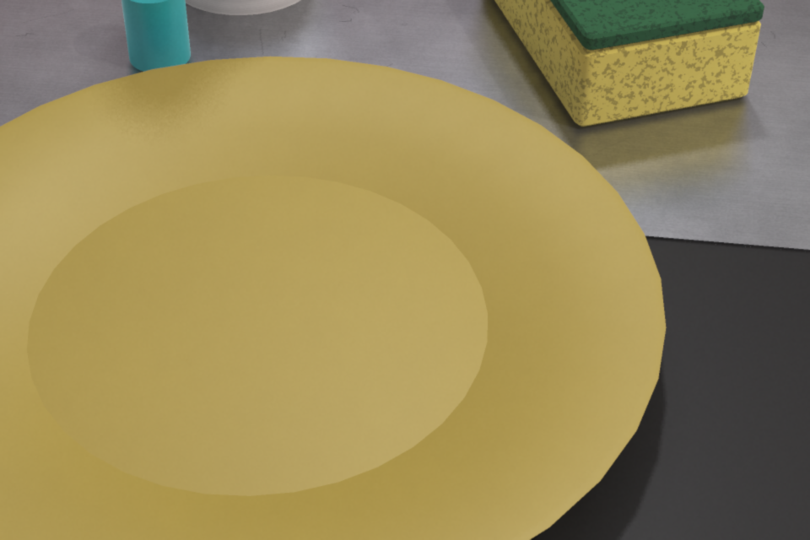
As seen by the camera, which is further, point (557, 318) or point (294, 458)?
point (557, 318)

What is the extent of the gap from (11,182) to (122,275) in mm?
52

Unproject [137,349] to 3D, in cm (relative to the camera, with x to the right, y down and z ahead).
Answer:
(-7.7, 2.3, 43.6)

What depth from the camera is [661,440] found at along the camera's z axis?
1.373 feet

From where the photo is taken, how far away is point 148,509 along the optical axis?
15.27 inches

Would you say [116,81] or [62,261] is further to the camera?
[116,81]

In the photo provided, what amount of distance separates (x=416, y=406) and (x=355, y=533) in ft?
0.173

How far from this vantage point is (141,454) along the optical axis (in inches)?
16.01

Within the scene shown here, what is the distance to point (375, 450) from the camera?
0.408 metres

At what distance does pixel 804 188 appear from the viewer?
49.9 cm

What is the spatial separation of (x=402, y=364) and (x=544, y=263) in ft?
0.185

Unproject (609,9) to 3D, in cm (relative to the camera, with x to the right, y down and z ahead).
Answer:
(6.8, -8.7, 50.9)

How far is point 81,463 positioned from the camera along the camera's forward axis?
40.2 cm

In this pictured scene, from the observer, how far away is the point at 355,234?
47.4cm

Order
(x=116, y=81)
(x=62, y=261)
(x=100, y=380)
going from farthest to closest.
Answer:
1. (x=116, y=81)
2. (x=62, y=261)
3. (x=100, y=380)

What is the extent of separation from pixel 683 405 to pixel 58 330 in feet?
0.593

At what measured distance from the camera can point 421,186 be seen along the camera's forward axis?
48.8cm

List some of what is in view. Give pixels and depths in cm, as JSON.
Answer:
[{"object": "plate", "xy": [310, 310], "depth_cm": 44.8}]
